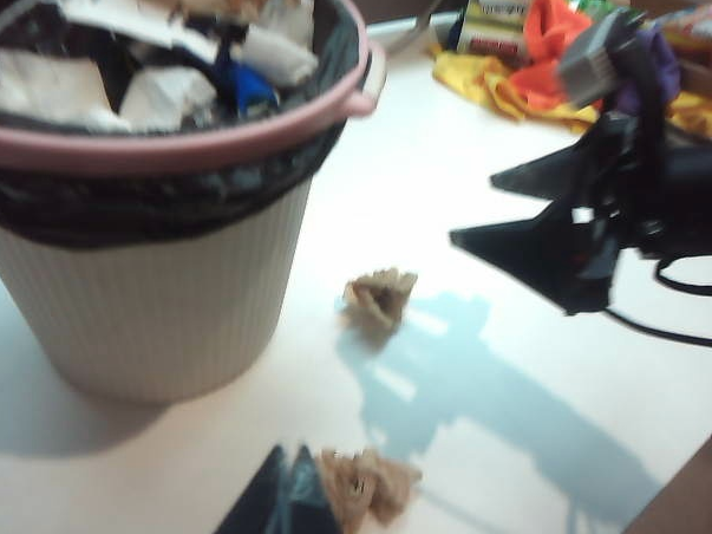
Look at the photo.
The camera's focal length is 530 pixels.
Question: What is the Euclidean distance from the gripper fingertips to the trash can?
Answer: 21.9 centimeters

